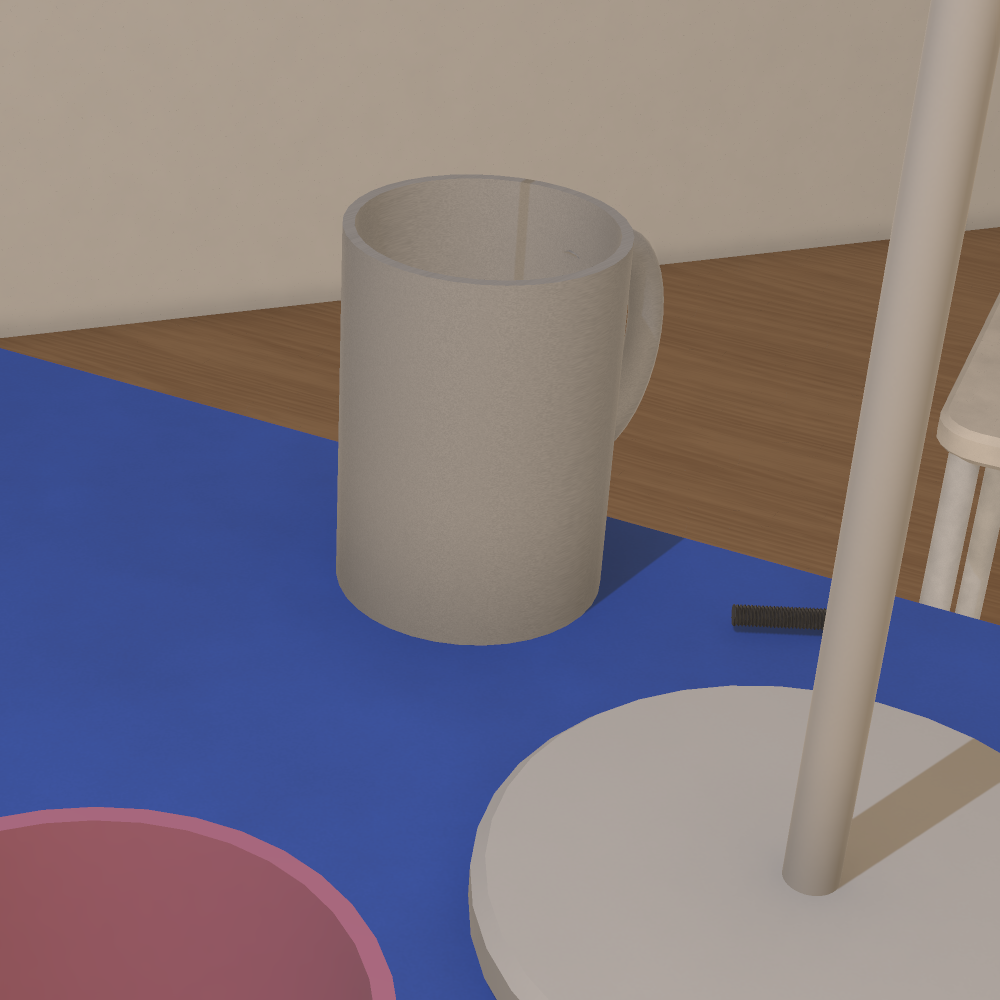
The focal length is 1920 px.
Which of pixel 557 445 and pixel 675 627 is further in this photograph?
pixel 675 627

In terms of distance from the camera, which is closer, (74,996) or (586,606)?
(74,996)

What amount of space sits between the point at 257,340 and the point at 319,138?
11.93 inches

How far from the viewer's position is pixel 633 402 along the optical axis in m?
0.546

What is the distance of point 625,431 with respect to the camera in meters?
2.587

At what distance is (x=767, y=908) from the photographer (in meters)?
0.394

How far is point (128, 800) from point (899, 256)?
0.214m

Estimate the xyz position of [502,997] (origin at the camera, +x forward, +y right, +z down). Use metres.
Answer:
(0.379, 0.000, 0.098)

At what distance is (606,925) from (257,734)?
0.361 ft

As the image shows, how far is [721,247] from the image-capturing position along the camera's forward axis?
3.124m

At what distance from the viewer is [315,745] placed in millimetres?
455

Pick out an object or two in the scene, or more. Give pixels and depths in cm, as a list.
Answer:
- mug (485,400): 46.0 cm

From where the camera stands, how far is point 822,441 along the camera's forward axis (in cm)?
259.6

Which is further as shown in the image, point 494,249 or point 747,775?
point 494,249

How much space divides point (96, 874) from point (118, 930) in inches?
0.43

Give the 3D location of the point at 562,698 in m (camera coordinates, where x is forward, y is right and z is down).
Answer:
(0.477, 0.015, 0.049)

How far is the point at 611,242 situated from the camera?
1.603 feet

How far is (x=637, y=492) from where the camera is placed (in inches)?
96.25
